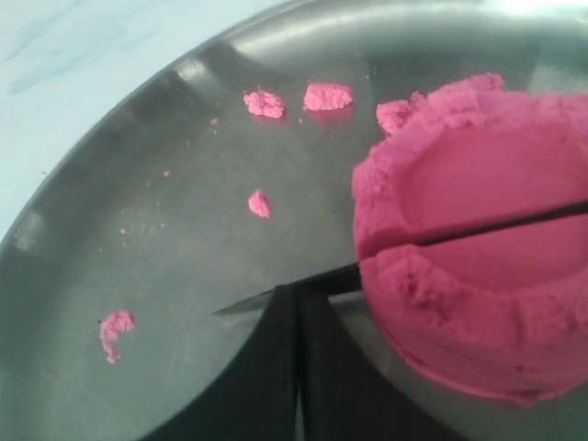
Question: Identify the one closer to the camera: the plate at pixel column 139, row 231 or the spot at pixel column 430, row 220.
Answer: the spot at pixel column 430, row 220

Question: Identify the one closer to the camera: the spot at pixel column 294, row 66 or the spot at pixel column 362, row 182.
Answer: the spot at pixel column 362, row 182

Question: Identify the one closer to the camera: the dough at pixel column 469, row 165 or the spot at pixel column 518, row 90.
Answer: the dough at pixel column 469, row 165

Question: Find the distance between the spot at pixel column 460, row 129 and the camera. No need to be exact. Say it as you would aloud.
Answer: ten centimetres

